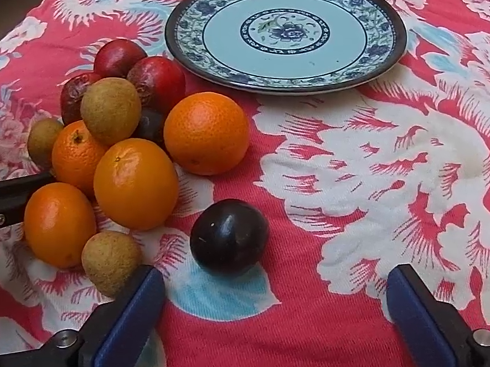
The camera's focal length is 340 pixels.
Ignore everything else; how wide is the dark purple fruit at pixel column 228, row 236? 1.0 in.
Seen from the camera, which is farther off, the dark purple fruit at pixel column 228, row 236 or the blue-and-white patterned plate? The blue-and-white patterned plate.
